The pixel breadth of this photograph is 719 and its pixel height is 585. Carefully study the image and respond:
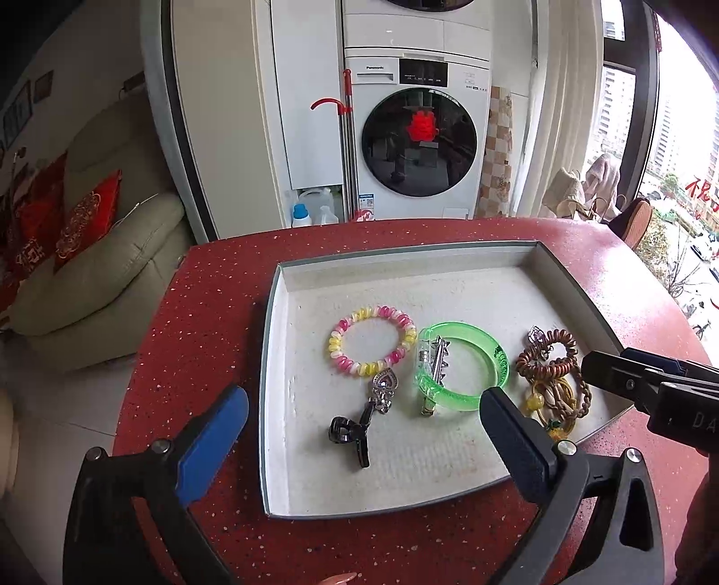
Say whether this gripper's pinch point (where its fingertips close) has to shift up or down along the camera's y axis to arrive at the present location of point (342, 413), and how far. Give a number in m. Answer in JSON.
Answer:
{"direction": "down", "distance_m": 0.039}

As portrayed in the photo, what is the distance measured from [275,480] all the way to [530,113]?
5.566 feet

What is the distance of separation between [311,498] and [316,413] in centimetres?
6.2

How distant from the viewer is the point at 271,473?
0.14 meters

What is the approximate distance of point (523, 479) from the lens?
65 mm

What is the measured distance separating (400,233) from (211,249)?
0.27m

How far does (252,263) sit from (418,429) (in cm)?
26.5

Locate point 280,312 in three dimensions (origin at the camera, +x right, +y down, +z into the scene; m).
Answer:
(-0.074, 0.005, 0.243)

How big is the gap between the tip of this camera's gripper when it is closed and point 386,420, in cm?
6.7

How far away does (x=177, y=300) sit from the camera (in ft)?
0.92

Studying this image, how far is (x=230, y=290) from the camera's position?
28.8cm

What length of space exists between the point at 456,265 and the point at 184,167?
2.970ft

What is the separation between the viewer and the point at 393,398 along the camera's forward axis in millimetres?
191

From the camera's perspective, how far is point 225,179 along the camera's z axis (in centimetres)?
75.2

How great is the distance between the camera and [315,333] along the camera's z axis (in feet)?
0.78

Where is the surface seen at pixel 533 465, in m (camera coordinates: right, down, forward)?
(0.051, 0.047, 0.062)

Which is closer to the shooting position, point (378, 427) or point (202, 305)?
point (378, 427)

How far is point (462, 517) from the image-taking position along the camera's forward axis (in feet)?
0.43

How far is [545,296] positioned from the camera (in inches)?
10.02

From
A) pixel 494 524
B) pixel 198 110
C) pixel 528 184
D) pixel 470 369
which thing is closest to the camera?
pixel 494 524

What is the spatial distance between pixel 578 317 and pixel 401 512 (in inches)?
9.46

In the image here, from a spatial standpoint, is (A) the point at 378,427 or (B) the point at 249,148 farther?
(B) the point at 249,148

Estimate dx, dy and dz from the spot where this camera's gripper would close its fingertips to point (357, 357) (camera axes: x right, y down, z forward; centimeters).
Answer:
(-0.4, 0.5, 8.7)

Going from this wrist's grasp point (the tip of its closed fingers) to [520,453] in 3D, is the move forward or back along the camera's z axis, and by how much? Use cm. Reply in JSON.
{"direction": "back", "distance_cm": 6.0}

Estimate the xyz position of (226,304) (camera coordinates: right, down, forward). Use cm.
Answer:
(-14.6, -0.4, 27.2)

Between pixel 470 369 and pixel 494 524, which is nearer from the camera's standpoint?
pixel 494 524

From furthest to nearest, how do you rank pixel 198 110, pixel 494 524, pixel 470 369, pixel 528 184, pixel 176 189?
pixel 528 184 → pixel 176 189 → pixel 198 110 → pixel 470 369 → pixel 494 524
